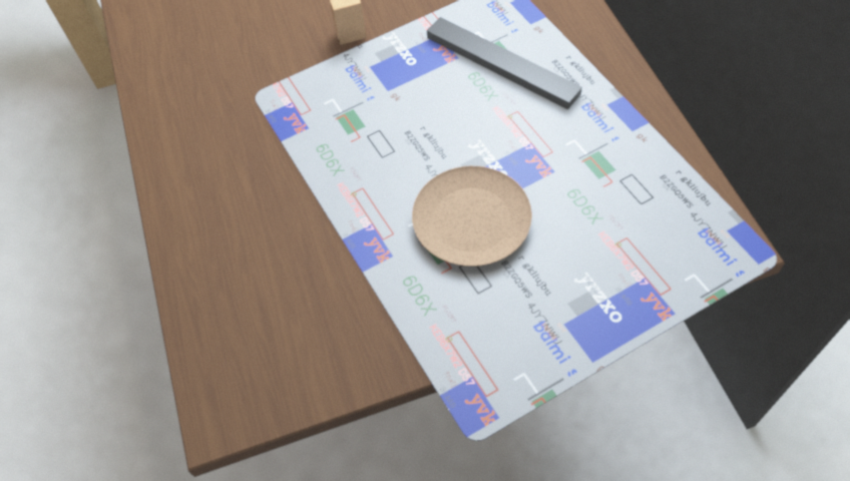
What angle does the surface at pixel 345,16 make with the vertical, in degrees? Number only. 0
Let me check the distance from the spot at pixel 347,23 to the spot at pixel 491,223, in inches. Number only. 15.0
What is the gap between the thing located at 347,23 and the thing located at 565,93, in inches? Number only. 3.5
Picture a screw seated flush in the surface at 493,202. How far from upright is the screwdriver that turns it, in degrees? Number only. 0
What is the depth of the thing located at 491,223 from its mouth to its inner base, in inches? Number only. 0.5
